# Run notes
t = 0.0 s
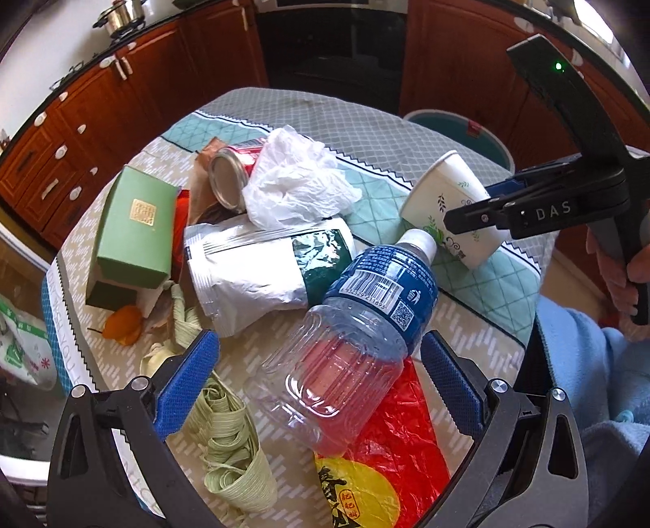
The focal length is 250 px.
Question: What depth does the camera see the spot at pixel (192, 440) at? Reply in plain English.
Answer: That's 13.0 cm.

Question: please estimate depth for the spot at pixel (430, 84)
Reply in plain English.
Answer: It's roughly 52.8 cm from the lens.

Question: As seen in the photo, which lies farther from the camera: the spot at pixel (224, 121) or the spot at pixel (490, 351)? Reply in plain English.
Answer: The spot at pixel (224, 121) sits farther back.

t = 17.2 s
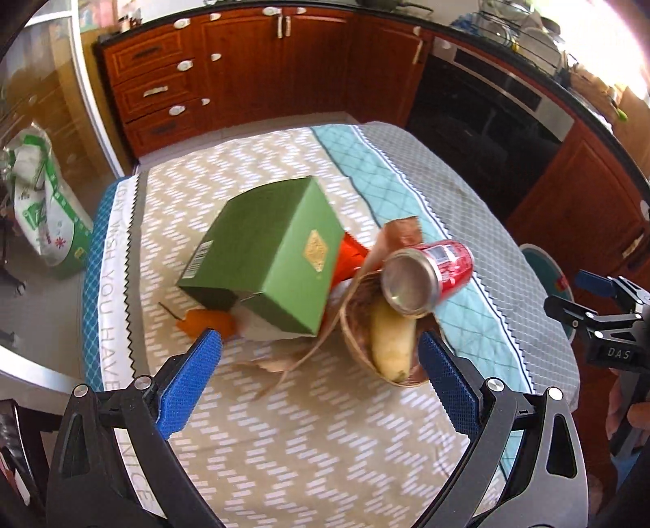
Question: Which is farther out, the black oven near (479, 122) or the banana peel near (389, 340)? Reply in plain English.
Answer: That's the black oven.

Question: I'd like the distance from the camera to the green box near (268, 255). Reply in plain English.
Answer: It's roughly 13.8 cm from the lens.

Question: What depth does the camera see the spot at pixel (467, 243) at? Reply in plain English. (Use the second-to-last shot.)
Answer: Looks like 16.3 cm.

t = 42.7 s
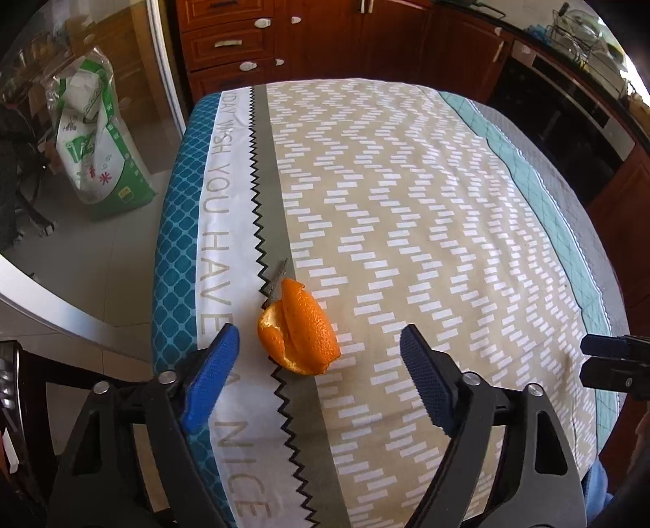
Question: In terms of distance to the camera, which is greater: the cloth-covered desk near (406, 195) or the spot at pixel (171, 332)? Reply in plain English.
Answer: The cloth-covered desk near (406, 195) lies farther out.

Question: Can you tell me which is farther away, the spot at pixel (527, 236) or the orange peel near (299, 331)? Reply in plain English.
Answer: The farther one is the spot at pixel (527, 236).

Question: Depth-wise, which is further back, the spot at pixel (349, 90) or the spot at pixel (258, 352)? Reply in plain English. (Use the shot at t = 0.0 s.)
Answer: The spot at pixel (349, 90) sits farther back.

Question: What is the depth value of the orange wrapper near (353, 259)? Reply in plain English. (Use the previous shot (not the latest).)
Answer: 21.4 cm from the camera.

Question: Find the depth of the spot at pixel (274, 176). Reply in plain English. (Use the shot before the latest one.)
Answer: The camera is 31.8 cm from the spot at pixel (274, 176).

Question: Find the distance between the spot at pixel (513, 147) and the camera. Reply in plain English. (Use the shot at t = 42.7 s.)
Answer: 26.8 cm.

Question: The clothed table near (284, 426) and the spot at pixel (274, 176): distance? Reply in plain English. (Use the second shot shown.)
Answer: Close to 29.1 cm.

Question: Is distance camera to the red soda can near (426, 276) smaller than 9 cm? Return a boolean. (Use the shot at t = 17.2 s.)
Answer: False

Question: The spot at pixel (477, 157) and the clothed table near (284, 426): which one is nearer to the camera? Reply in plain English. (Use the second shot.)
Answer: Should be the clothed table near (284, 426).

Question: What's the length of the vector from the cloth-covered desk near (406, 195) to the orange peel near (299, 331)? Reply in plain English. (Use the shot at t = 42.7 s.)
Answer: Estimated: 14.0 cm.

